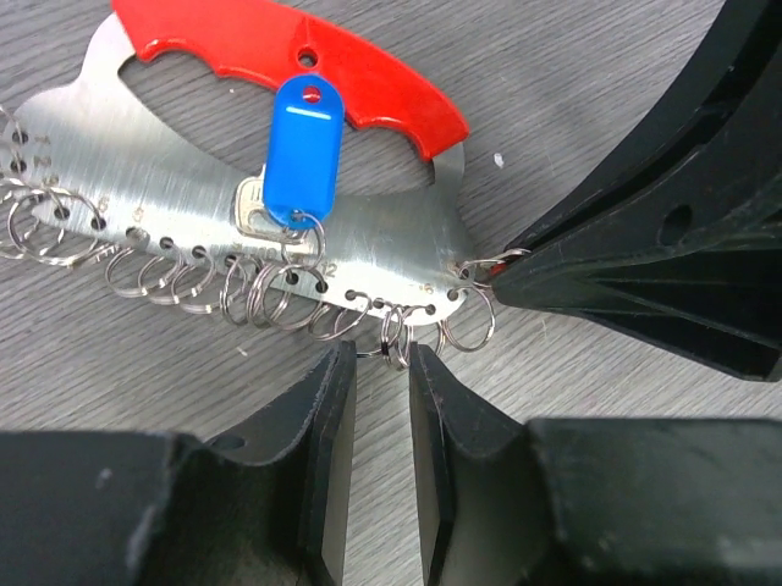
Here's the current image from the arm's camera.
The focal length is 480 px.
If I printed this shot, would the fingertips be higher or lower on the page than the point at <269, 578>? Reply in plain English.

In the shot, the fingertips appear higher than the point at <269, 578>.

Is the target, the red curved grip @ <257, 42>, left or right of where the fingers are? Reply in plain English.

For alignment with the red curved grip @ <257, 42>, the direction of travel is left.

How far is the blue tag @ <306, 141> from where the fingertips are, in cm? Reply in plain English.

Measured from the fingertips, the blue tag @ <306, 141> is 7.1cm away.

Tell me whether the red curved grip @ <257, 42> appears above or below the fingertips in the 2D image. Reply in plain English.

In the 2D image, the red curved grip @ <257, 42> is above the fingertips.

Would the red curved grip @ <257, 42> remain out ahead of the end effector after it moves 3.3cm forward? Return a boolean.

True

